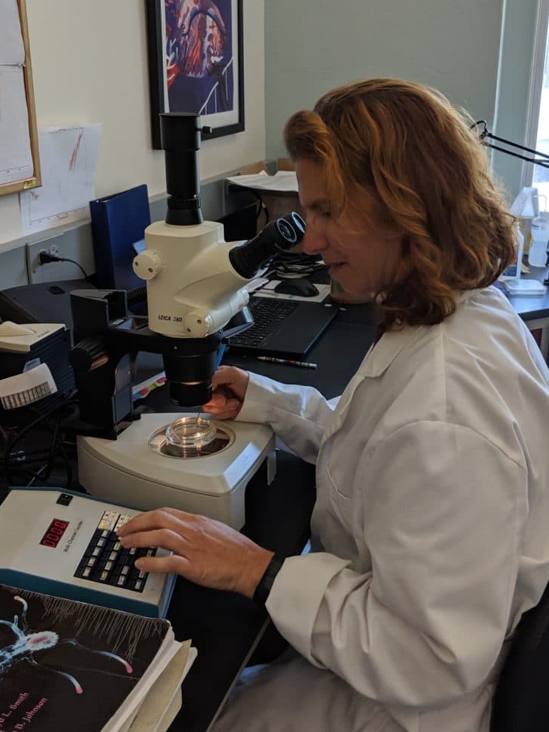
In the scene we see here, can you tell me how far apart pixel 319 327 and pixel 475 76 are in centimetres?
124

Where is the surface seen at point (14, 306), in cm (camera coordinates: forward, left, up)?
(142, 48, 11)

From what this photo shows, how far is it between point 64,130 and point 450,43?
1.44 meters

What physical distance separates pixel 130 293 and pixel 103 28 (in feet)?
2.65

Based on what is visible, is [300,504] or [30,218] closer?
[300,504]

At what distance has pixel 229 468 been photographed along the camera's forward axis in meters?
1.05

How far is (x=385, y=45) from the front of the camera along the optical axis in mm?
2516

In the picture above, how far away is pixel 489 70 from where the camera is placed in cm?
245

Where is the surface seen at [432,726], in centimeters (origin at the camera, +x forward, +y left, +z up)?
(95, -19, -44)

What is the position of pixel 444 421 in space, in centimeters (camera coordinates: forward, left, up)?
(84, -19, -6)

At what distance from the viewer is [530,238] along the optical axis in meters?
2.49

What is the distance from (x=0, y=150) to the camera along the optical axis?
4.78ft

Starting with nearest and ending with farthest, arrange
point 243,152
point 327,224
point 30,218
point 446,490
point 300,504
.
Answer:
1. point 446,490
2. point 327,224
3. point 300,504
4. point 30,218
5. point 243,152

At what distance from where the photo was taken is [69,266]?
1686 millimetres

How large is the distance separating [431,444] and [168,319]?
1.35 feet

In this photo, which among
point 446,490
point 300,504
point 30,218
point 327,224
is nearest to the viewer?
point 446,490

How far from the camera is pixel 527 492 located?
86 centimetres

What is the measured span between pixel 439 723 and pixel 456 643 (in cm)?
19

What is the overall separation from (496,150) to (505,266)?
166 centimetres

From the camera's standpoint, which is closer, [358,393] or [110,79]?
[358,393]

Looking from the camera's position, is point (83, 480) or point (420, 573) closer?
point (420, 573)

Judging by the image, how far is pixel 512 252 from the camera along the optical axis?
101 cm

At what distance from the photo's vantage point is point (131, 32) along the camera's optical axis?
184 centimetres
